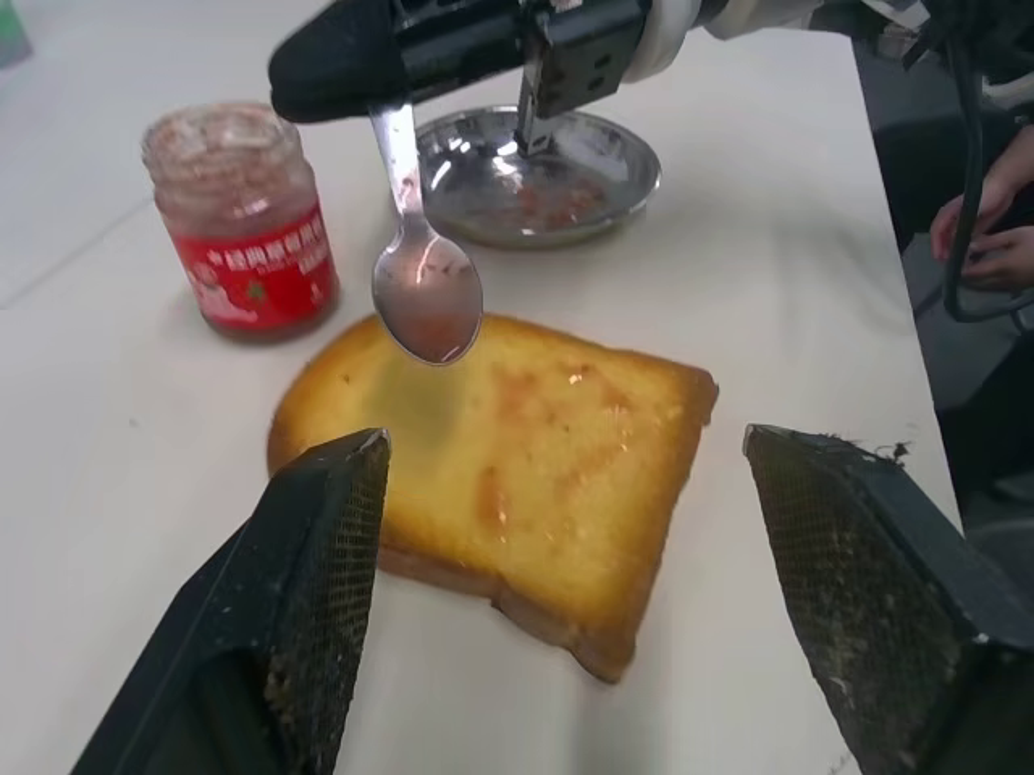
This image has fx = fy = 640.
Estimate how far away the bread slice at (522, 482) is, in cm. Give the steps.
Actual size: about 13.0 cm
Edges: (282, 405), (666, 529)
Apparent size = sqrt((666 - 282)^2 + (529 - 405)^2) = 404 px
Distance from the camera = focal length * actual size / apparent size = 640 * 13.0 / 404 = 20.6 cm
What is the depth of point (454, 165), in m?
0.35
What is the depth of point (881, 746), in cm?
6.9
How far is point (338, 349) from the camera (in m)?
0.23
